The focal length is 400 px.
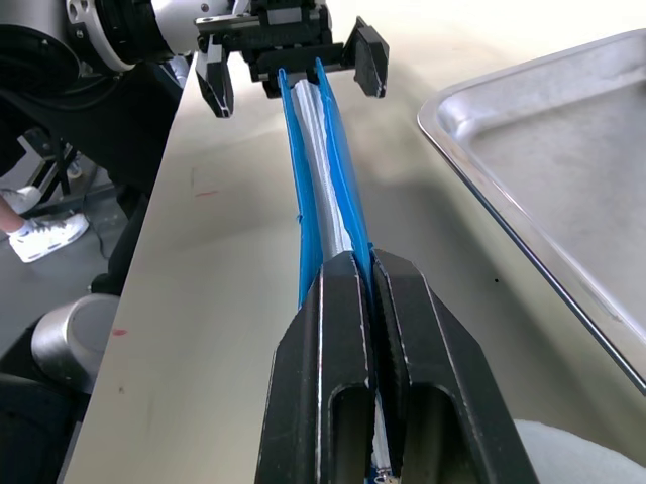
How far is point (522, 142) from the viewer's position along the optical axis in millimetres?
243

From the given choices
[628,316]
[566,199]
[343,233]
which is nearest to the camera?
[343,233]

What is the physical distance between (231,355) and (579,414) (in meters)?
0.138

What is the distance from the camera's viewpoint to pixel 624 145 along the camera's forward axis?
8.80 inches

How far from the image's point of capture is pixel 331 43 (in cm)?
25.0

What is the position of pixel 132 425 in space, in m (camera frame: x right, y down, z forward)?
(-0.081, 0.080, 0.167)

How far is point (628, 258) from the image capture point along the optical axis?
0.557ft

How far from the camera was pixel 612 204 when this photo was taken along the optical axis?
194 mm

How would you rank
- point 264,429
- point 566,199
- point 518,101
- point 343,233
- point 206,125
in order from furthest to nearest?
point 206,125, point 518,101, point 566,199, point 343,233, point 264,429

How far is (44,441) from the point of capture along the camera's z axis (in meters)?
0.286

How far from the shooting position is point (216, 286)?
0.214 metres

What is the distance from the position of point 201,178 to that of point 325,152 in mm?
178

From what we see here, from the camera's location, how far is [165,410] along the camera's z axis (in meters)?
0.169

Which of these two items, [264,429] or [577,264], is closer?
[264,429]

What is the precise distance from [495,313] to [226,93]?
185 millimetres

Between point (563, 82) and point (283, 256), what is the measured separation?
0.728ft

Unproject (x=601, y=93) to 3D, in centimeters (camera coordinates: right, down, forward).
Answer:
(18.8, -9.8, 26.3)

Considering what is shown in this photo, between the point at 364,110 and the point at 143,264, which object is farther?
the point at 364,110

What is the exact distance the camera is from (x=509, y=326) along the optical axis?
0.523 feet

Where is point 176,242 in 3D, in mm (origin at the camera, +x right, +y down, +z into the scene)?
(-93, 2, 250)

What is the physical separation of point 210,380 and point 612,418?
0.152 metres

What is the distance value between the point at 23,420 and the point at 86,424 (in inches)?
6.59

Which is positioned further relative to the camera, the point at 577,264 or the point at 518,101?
the point at 518,101
